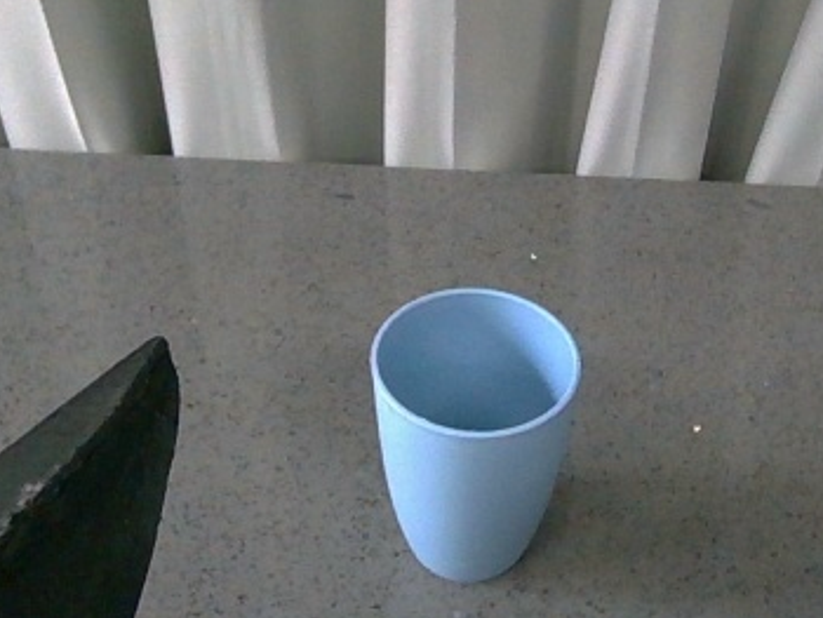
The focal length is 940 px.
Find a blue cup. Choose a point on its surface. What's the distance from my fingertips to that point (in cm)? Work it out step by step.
Where the fingertips would meet: at (552, 372), depth ≈ 10.2 cm
Blue cup: at (476, 363), depth ≈ 39.0 cm
Ahead = object depth − fingertip depth = 39.0 − 10.2 = 28.8 cm
Right of the fingertips ≈ -0.7 cm
Down from the fingertips ≈ 5.7 cm
Distance = √(ahead² + right² + down²) = √(28.8² + (-0.7)² + 5.7²) = 29.4 cm
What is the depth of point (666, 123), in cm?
61.9
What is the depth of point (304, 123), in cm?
65.4
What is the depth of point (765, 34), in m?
0.607
